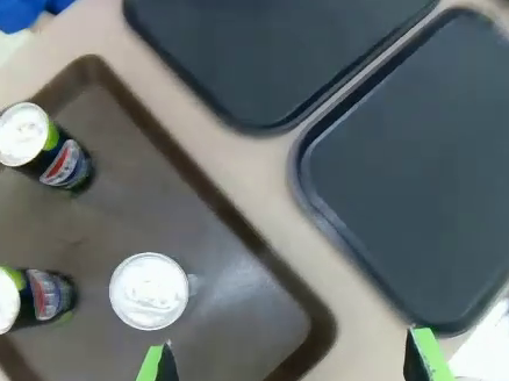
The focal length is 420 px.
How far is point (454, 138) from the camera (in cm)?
42.4
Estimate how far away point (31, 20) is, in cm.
39.7
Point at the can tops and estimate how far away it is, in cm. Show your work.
Position in the image: (149, 289)
Edges: (149, 252), (149, 330)
Size in pixels = 330 - 252 = 78 px
True size ≈ 5.2 cm
Depth = focal length × true size / size in pixels = 420 × 5.2 / 78 = 28.0 cm
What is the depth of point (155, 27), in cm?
40.8
